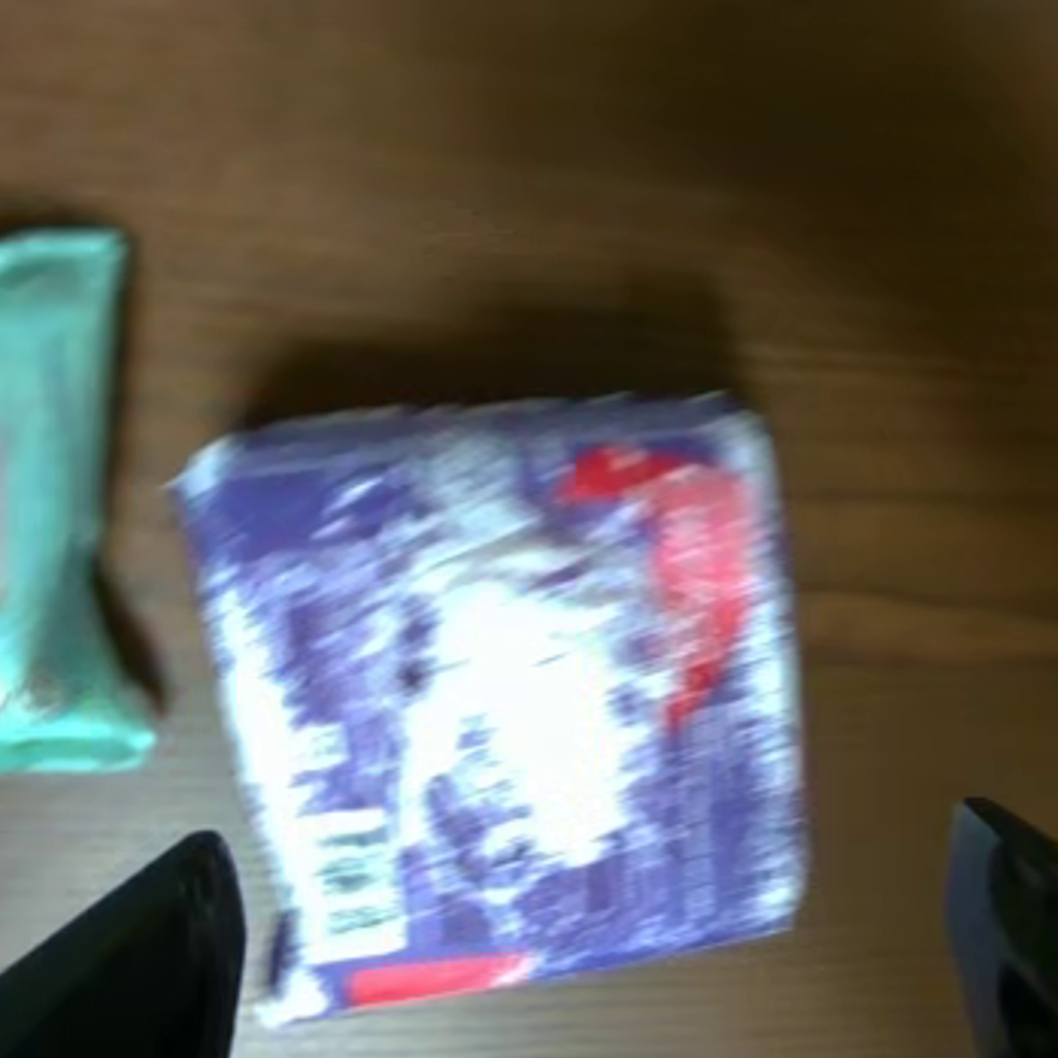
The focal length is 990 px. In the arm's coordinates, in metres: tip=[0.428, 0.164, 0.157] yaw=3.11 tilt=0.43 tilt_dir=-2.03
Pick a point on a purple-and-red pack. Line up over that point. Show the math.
Purple-and-red pack: at (492, 577)
Where the gripper would land: (473, 693)
Error right in the image ≈ 0.004 m
Error up in the image ≈ 0.023 m
Image right, in the arm's axes = (cos(yaw), sin(yaw)) = (cos(3.11), sin(3.11)) = (-1.000, 0.032)
Image up, in the arm's axes = (-sin(yaw), cos(yaw)) = (-0.032, -1.000)
Move = error right × image right + error up × image up = 0.004 × (-1.000, 0.032) + 0.023 × (-0.032, -1.000) = (-0.005, -0.023) m
Target = tip + move = (0.428, 0.164) + (-0.005, -0.023) = (0.423, 0.141) m
Distance to move = √((-0.005)² + (-0.023)²) = 0.024 m
Already lined up (within 0.02 m)? 0.024 ≥ 0.02, so no
